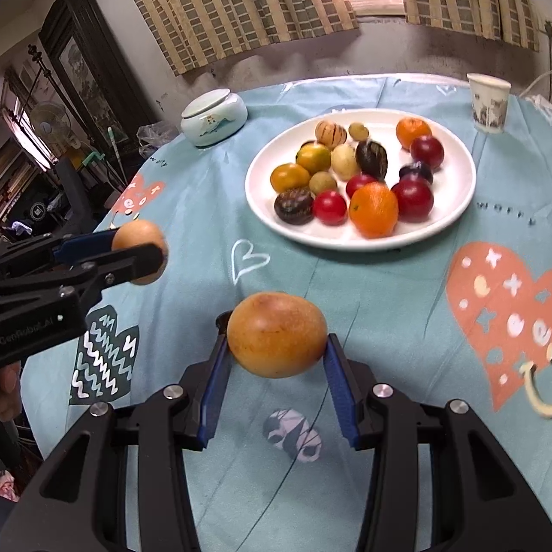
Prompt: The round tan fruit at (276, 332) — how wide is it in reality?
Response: around 4.2 centimeters

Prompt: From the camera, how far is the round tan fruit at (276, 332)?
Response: around 9.8 centimeters

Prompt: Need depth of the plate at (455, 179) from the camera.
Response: around 21.3 centimeters

